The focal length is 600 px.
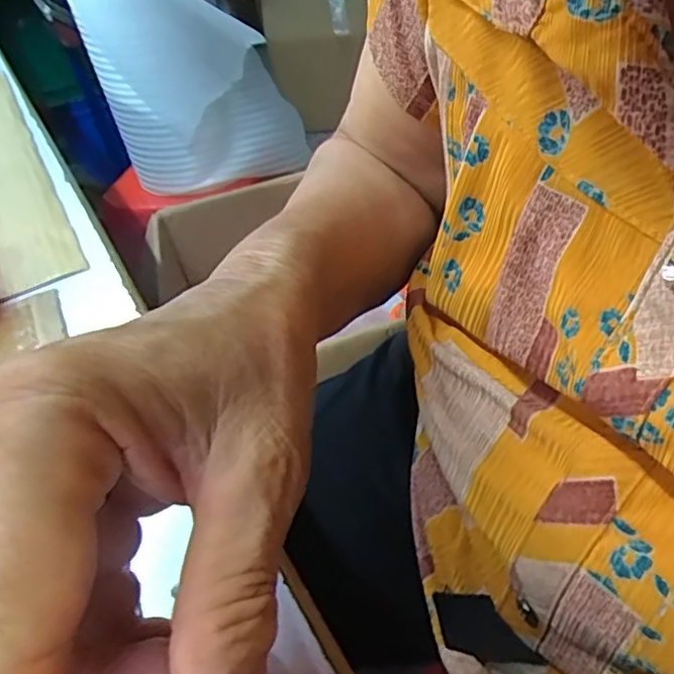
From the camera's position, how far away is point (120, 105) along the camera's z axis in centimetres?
98.7

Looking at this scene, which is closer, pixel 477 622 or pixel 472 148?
pixel 472 148

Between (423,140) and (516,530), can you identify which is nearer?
(516,530)

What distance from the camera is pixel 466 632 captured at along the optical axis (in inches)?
11.67

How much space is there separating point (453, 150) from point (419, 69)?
4.7 cm

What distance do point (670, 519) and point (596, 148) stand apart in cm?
12.8

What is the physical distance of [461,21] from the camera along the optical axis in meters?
0.225

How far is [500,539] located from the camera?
25.1 cm

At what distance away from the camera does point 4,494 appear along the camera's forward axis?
4.96 inches

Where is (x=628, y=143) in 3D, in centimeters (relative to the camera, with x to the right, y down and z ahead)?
(9.2, -6.1, 17.8)

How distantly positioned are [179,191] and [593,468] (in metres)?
0.949

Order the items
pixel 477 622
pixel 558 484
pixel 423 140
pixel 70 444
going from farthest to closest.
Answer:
pixel 423 140
pixel 477 622
pixel 558 484
pixel 70 444

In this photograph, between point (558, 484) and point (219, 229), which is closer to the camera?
point (558, 484)

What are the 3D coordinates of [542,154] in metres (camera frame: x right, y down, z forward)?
(0.074, -0.066, 0.206)

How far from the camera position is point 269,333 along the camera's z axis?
168 mm

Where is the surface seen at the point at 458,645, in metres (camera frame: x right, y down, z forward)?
(0.060, 0.147, 0.300)

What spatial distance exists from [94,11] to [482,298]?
935 millimetres

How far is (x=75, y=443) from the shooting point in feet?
0.429

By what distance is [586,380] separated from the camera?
19.6cm

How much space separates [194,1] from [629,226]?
3.159 ft

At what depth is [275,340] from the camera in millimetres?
168

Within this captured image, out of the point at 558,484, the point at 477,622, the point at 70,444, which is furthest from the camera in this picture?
the point at 477,622

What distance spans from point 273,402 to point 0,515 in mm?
60
